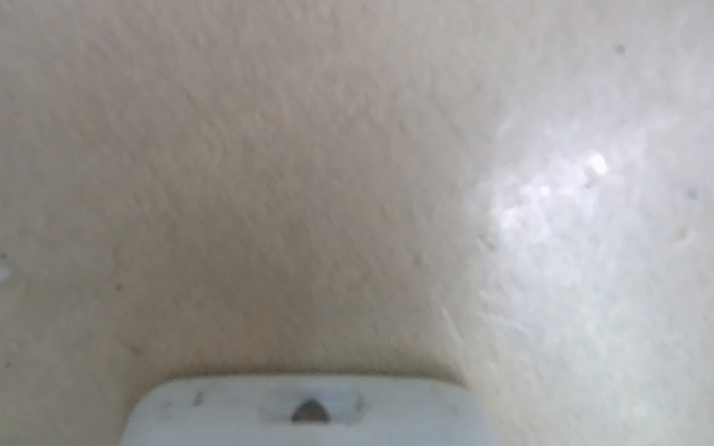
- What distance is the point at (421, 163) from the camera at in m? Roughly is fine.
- 0.07m
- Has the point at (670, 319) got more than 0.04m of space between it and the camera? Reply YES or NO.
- YES
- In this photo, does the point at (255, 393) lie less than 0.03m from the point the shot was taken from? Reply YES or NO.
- NO
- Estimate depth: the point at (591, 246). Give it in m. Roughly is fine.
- 0.07m
